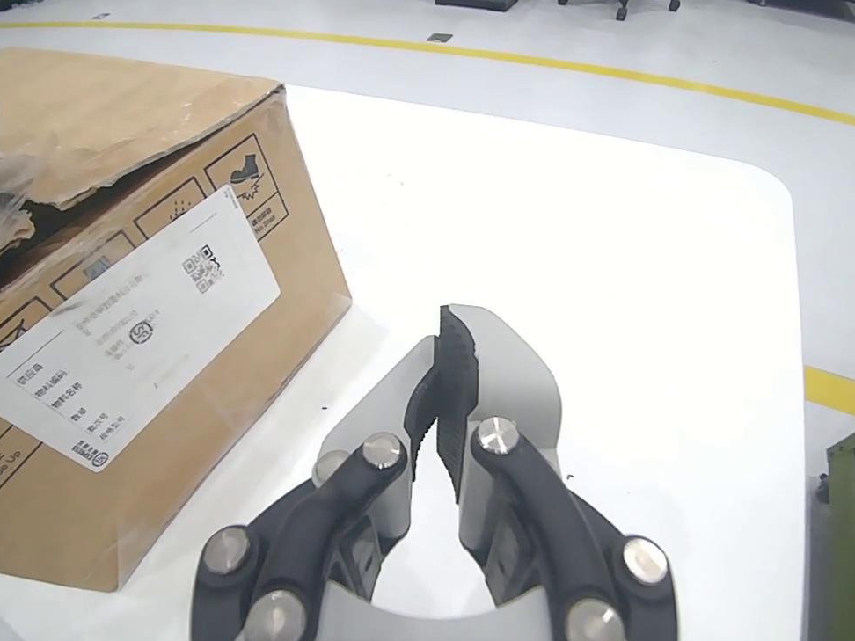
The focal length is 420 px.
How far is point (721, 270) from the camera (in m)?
0.337
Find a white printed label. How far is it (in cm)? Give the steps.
Location: (127, 314)
Edges: (25, 432), (255, 238)
Span in the image = √((255 − 25)² + (432 − 238)²) = 301 px
True span ≈ 12.8 cm
Depth = focal length × true span ÷ span in the image = 420 × 12.8 ÷ 301 = 17.9 cm
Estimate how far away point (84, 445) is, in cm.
18.0
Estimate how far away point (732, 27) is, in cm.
224.8
